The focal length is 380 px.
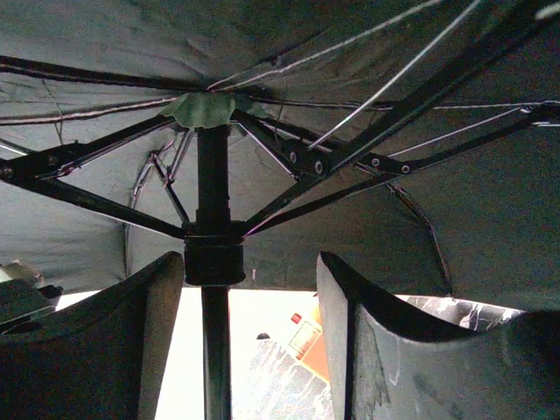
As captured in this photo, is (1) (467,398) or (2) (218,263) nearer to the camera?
(1) (467,398)

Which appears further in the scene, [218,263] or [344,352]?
[218,263]

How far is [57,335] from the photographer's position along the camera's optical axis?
0.207 feet

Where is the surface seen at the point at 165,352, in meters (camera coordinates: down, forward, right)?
(0.046, 0.120, -0.037)

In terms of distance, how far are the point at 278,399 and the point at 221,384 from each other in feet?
1.810

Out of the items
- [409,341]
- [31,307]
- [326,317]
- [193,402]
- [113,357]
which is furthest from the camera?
[193,402]

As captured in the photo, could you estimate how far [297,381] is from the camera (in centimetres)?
62.1

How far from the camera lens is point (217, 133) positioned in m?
0.137

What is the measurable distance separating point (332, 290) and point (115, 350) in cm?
6.0

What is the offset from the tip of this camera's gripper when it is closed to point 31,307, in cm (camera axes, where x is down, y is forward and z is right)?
(2.3, 1.1, -9.5)

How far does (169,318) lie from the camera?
0.124m

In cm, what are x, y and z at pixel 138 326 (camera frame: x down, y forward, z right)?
(2.9, 9.4, -3.6)

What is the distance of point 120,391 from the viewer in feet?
0.269

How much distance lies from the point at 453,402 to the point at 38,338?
0.062 meters

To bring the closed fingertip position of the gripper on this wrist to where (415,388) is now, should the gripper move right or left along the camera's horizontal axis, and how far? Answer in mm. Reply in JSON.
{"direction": "right", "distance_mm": 33}

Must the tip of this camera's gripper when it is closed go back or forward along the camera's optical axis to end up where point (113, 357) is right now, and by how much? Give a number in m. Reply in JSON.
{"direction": "back", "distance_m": 0.071}

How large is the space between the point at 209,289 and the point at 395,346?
8.7 cm

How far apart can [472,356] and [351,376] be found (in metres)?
0.051

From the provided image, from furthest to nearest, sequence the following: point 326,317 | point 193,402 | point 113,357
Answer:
point 193,402 → point 326,317 → point 113,357

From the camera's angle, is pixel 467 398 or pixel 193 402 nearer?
pixel 467 398

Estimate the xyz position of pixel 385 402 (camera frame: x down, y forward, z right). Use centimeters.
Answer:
(3.4, 6.7, 1.9)

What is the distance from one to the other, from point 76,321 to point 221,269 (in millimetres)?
61

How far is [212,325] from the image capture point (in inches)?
5.32

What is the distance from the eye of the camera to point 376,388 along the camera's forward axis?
0.071 metres

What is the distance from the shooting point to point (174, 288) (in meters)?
0.133

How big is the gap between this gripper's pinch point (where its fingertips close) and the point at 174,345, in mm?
698

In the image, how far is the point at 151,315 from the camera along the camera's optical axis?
4.11 inches
